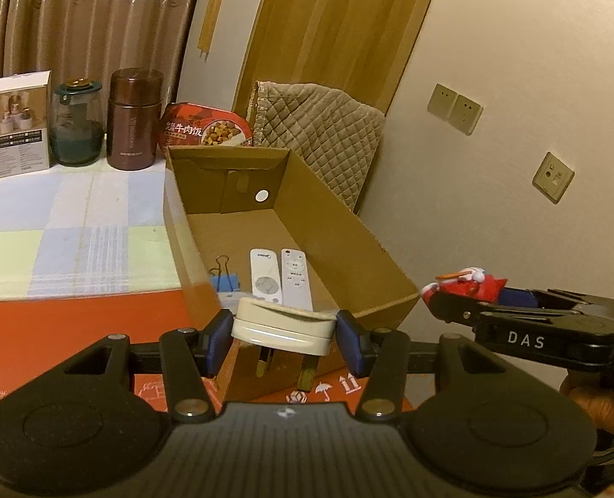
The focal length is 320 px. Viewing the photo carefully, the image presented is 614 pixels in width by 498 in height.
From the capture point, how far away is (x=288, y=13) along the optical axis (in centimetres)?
58.8

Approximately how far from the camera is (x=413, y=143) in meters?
0.888

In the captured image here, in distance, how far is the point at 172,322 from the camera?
14.08 inches

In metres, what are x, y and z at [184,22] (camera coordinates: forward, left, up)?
(1.062, 0.524, 0.999)

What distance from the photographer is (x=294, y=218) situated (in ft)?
1.780

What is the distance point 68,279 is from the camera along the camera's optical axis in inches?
13.12

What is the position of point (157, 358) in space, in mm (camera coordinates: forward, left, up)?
(90, 47, -35)

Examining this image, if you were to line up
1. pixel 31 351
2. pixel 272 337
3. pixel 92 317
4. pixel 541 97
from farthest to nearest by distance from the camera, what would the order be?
pixel 541 97
pixel 92 317
pixel 31 351
pixel 272 337

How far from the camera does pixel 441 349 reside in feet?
0.296

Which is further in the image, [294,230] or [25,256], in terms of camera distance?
[294,230]

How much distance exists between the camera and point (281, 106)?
2.305 ft

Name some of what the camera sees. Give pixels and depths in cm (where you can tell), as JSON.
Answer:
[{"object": "glass jar", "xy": [77, 123]}, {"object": "red food bowl", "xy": [206, 126], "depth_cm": 59.9}, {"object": "brown flask", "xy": [134, 120], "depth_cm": 49.8}, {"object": "white plug adapter", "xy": [282, 325], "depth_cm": 13.9}, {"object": "checked tablecloth", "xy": [51, 223], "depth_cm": 38.5}, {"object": "open cardboard box", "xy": [337, 241], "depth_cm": 45.0}]

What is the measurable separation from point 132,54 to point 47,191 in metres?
1.014

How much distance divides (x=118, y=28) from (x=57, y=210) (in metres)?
1.091

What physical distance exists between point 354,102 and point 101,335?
31.47 inches

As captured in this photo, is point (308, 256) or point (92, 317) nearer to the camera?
point (92, 317)

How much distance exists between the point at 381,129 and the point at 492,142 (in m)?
0.340

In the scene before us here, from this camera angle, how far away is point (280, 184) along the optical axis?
0.566 metres
